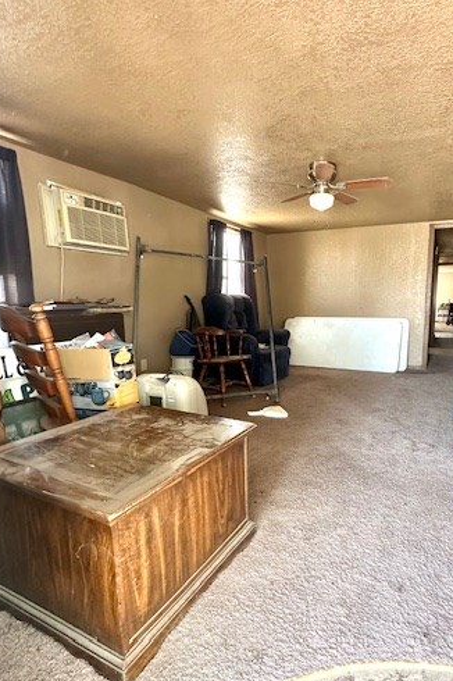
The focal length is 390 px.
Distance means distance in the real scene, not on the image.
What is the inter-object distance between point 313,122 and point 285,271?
418 cm

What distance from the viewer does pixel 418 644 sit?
115 cm

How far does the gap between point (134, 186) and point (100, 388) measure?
251 centimetres

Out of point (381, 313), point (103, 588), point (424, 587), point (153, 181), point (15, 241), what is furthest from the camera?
point (381, 313)

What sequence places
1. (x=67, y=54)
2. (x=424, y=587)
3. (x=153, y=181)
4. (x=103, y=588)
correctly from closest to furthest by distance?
(x=103, y=588), (x=424, y=587), (x=67, y=54), (x=153, y=181)

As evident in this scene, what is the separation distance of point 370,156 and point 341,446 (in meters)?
2.19

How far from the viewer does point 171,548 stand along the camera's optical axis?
1276 millimetres

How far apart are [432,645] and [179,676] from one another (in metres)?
0.79

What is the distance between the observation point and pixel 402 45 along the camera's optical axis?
1.57 metres

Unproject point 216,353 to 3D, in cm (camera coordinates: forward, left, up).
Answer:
(398, 10, -15)

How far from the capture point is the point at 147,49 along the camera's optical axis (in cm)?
166

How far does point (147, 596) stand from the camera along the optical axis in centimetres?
119

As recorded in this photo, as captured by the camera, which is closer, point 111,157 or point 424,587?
point 424,587

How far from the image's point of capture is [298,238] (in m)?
6.30

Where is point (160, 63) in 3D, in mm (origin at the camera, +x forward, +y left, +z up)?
(1758, 283, 1213)

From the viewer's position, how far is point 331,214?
4888mm

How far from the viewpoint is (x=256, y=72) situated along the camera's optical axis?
1.81 metres

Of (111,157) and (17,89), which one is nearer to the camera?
(17,89)

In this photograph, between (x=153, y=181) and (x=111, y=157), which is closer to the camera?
(x=111, y=157)

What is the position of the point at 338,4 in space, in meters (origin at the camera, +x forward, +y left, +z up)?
(1.36, -0.39, 1.17)

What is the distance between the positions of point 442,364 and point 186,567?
5.57 metres

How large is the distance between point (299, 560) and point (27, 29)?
2365 mm

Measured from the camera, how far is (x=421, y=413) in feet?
11.3
